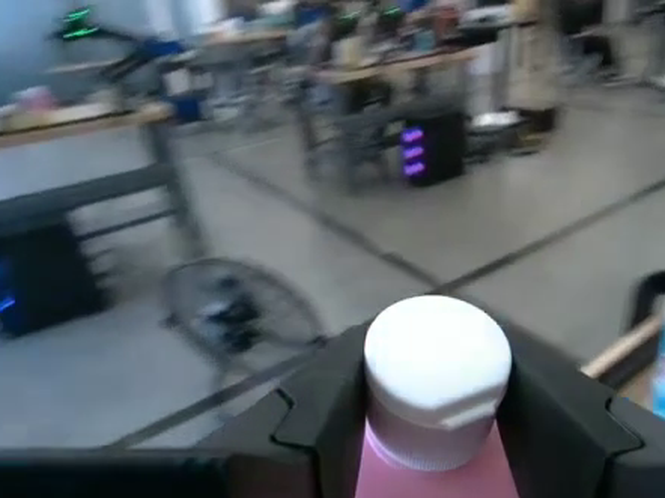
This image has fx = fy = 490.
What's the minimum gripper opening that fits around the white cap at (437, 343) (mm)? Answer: I'd estimate 24mm.
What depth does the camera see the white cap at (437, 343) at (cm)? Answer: The depth is 8.9cm.
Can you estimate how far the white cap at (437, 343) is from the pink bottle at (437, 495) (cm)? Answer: approx 3.1cm
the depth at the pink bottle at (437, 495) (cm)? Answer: 9.5cm, roughly.
